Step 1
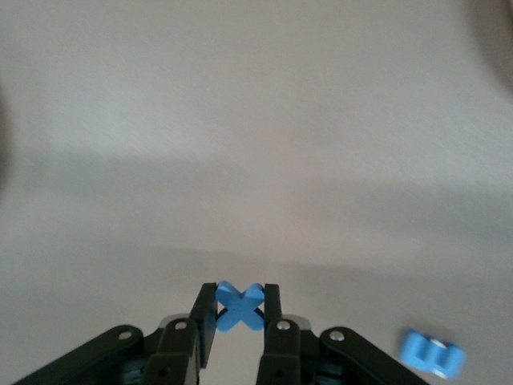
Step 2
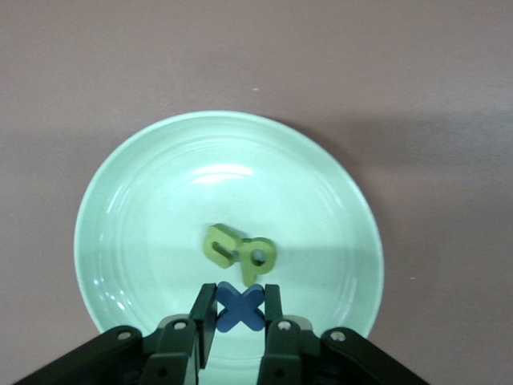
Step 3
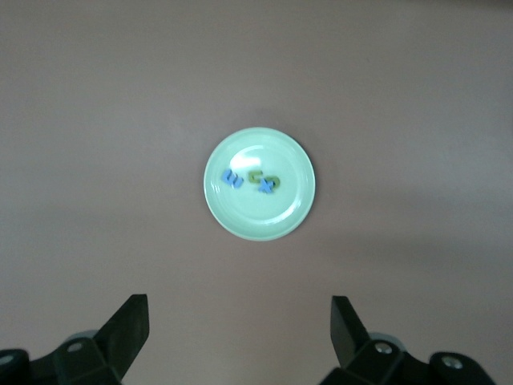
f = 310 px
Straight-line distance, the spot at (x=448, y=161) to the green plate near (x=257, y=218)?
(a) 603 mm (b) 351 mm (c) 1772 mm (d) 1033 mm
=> (b)
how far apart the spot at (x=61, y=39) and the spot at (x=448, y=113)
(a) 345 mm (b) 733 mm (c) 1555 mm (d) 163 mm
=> (b)
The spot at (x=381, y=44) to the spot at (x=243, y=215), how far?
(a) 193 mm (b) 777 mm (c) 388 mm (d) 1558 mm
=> (c)
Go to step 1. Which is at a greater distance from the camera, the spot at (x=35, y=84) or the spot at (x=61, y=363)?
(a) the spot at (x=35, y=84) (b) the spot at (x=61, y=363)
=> (a)
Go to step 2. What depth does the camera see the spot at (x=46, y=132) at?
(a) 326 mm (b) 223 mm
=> (b)
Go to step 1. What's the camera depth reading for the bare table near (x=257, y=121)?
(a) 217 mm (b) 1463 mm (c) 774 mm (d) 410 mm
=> (a)
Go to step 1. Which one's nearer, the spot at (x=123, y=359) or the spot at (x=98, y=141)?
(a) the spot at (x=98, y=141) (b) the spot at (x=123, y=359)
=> (b)
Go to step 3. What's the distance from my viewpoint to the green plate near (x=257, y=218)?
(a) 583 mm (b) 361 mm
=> (a)
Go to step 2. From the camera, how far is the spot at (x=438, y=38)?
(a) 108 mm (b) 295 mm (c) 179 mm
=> (c)
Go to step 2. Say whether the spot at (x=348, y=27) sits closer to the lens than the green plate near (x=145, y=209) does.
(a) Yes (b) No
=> (a)
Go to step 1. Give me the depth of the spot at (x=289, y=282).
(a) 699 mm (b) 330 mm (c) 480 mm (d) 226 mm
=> (d)
